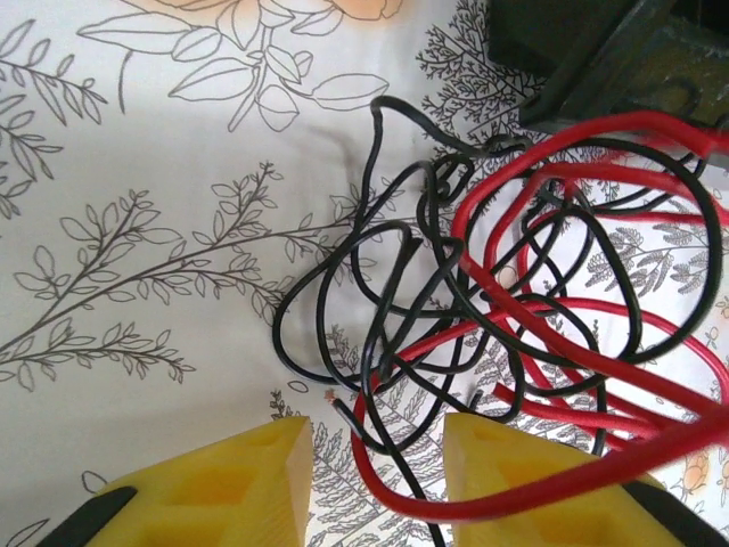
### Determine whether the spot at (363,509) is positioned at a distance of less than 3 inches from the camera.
No.

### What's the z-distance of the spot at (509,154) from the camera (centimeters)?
Approx. 12.6 centimeters.

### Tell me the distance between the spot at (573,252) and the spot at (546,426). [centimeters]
Approx. 5.6 centimeters.

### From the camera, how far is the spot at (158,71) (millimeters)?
Approx. 86 millimeters.

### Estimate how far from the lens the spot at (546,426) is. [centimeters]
Approx. 14.1 centimeters.

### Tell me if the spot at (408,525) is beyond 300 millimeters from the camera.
No.

